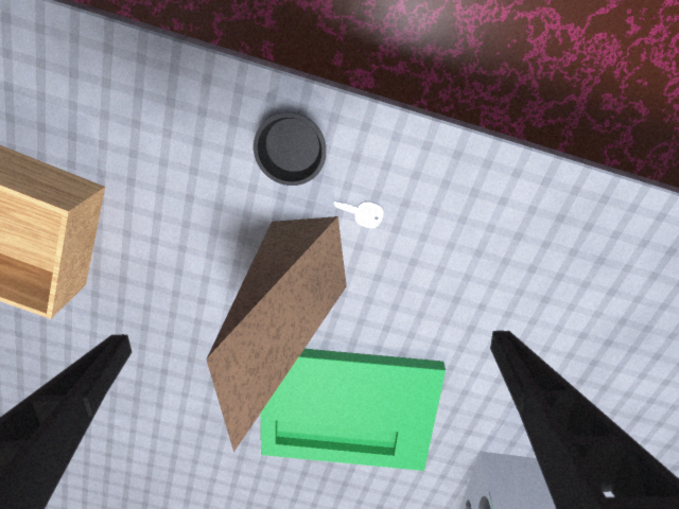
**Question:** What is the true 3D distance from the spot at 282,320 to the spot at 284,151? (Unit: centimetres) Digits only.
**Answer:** 14.6

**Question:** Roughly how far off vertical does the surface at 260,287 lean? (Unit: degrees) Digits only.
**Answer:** 0

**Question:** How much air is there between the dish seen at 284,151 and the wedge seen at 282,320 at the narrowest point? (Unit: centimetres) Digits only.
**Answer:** 3.8

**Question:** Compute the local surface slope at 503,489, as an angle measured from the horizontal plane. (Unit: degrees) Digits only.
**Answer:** 90

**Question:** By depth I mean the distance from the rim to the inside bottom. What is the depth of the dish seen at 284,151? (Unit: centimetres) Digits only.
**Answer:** 1.6

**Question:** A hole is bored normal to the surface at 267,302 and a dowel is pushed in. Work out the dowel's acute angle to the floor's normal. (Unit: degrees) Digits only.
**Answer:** 73

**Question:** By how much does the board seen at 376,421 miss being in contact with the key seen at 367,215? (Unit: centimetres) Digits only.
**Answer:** 14.4

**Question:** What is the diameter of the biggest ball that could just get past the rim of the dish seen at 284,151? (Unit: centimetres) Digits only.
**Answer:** 5.2

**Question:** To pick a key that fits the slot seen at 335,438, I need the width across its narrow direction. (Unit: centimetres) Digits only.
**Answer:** 3.8

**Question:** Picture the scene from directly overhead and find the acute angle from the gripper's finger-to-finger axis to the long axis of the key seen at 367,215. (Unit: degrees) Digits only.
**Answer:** 21

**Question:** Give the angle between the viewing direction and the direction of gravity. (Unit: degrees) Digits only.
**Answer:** 28

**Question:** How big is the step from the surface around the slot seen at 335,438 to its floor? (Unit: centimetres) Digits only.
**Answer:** 1.1

